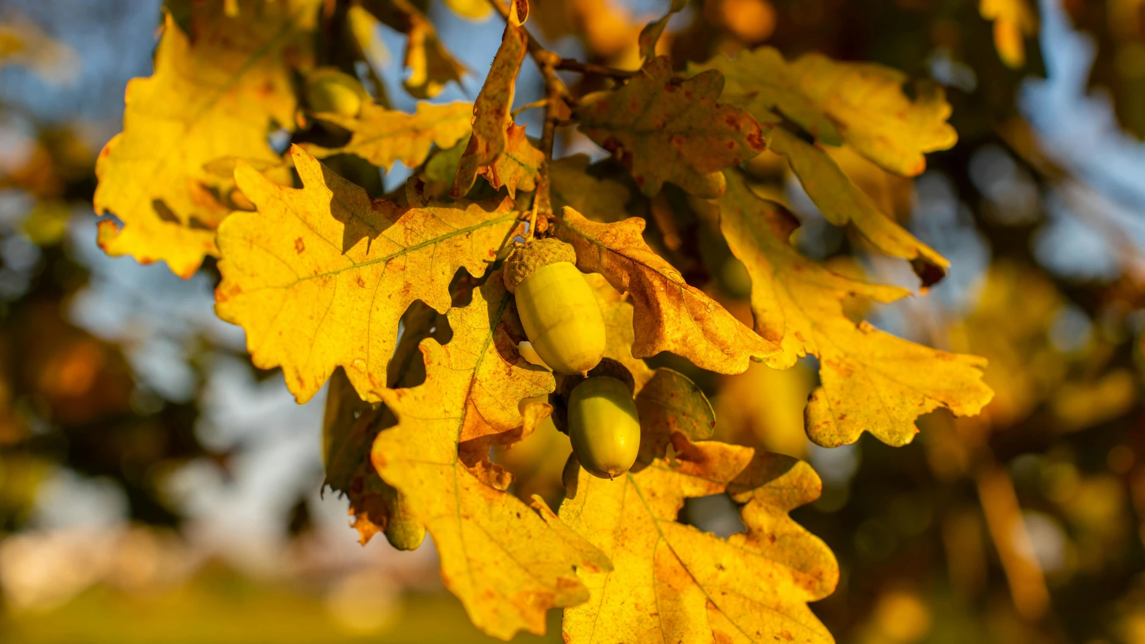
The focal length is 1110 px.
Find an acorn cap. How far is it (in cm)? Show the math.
Location: (535, 259)
Edges: (504, 275), (568, 244)
Apparent size = √((568 − 504)² + (275 − 244)²) = 71 px
True size ≈ 1.5 cm
Distance = focal length × true size / apparent size = 1110 × 1.5 / 71 = 23.5 cm
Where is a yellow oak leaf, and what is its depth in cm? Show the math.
Location: (457, 493)
Edges: (450, 310), (515, 630)
Apparent size = √((515 − 450)² + (630 − 310)²) = 327 px
True size ≈ 6.3 cm
Distance = focal length × true size / apparent size = 1110 × 6.3 / 327 = 21.4 cm
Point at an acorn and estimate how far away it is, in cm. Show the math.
Location: (556, 306)
Edges: (529, 241), (585, 372)
Apparent size = √((585 − 529)² + (372 − 241)²) = 142 px
True size ≈ 2.9 cm
Distance = focal length × true size / apparent size = 1110 × 2.9 / 142 = 22.7 cm
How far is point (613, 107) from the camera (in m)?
0.273
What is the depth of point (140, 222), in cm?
31.4
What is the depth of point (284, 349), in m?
0.222
